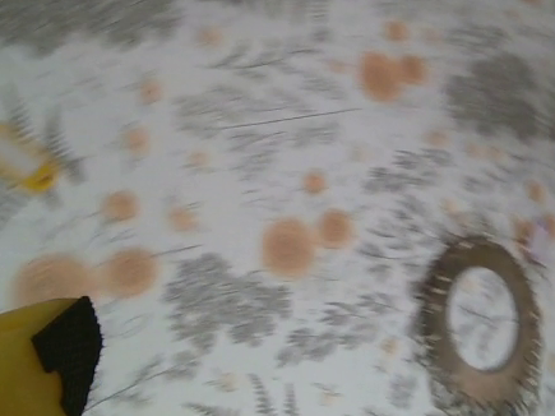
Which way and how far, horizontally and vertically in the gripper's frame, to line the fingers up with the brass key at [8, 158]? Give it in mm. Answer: 181 mm left and 60 mm down
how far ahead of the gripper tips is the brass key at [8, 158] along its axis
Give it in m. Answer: roughly 0.17 m
